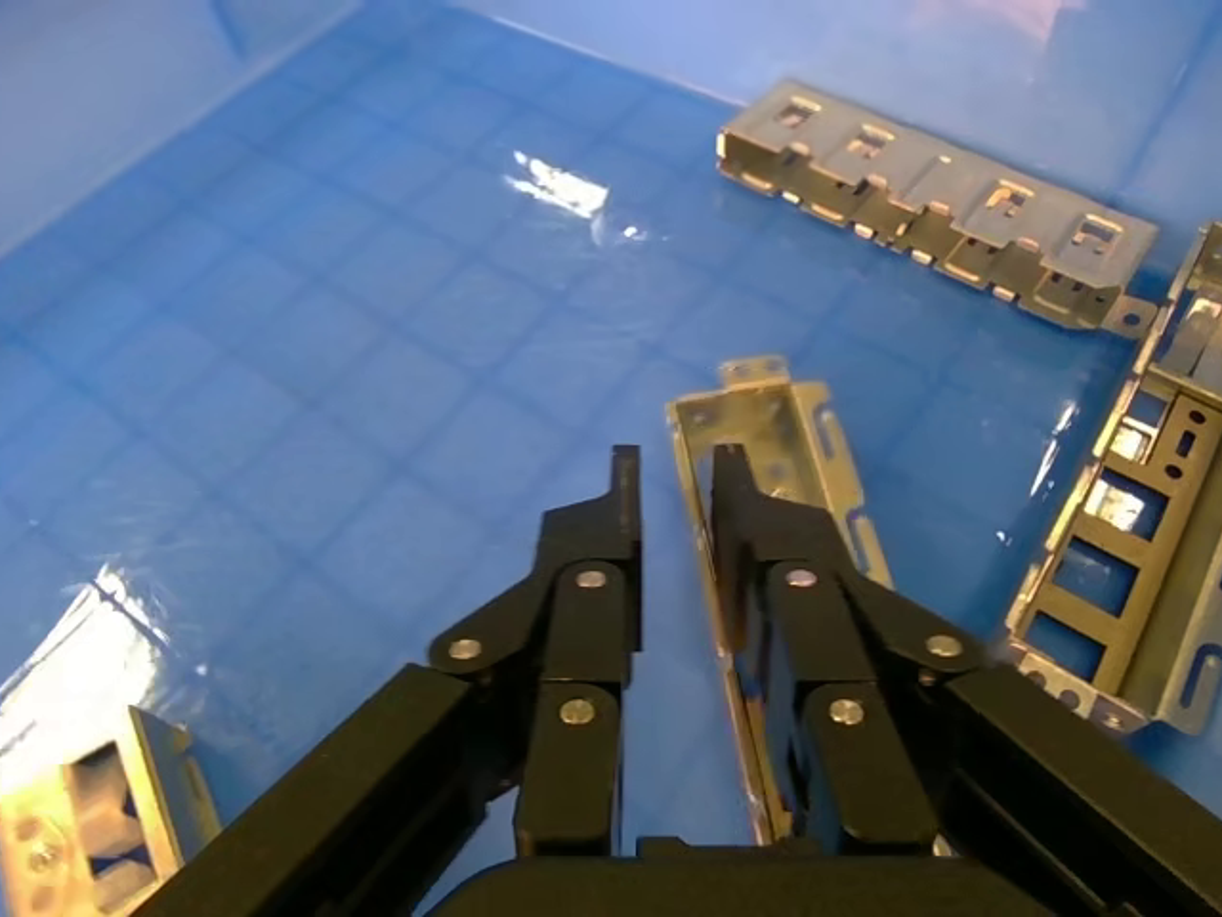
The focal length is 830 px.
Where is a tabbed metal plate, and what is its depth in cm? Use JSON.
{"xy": [1018, 237], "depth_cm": 21.2}
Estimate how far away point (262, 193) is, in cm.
25.9
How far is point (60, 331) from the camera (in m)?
0.23
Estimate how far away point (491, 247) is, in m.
0.24
